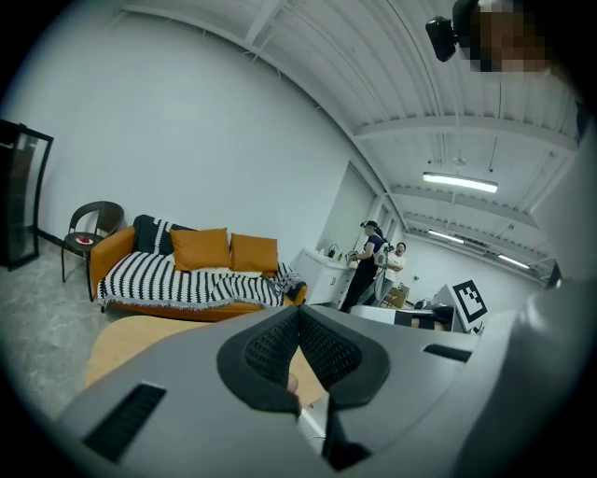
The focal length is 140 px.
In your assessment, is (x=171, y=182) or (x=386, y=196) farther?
(x=386, y=196)

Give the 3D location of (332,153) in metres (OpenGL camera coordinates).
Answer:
(0.544, 1.351, -2.110)

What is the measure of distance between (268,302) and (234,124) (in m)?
1.829

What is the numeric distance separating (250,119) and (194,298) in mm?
1813

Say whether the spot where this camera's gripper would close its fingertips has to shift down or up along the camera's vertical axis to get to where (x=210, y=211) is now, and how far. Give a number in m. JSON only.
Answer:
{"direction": "up", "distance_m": 0.305}

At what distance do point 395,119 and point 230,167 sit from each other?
92.61 inches

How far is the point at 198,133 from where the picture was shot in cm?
103.4

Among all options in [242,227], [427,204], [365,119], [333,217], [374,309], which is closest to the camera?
[374,309]

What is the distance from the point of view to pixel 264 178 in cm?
158.3

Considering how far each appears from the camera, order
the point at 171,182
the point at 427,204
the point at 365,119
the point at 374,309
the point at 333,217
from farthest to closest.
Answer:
the point at 427,204, the point at 333,217, the point at 365,119, the point at 171,182, the point at 374,309

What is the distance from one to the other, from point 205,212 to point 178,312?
972 mm

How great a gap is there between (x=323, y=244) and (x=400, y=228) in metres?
4.518

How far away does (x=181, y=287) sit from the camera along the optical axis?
2.615 ft

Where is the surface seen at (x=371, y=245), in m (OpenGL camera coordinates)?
(1.109, -0.145, -2.036)

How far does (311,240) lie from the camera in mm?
2310

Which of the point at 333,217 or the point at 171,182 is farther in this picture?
the point at 333,217

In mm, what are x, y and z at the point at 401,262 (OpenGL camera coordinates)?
(2105, -562, -2530)

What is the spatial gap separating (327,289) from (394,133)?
8.360 feet

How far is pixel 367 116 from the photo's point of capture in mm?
1691

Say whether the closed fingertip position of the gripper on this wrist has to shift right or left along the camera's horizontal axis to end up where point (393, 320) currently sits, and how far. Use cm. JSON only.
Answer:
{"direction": "right", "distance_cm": 9.6}

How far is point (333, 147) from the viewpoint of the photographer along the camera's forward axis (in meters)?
2.090

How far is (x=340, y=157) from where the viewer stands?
7.362 feet

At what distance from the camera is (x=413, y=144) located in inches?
69.35

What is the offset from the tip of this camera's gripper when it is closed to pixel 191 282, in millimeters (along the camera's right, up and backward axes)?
(-830, -305, -791)

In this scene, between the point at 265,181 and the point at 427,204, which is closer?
the point at 265,181

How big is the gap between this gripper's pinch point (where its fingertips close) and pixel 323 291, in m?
2.108

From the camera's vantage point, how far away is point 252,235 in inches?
65.90
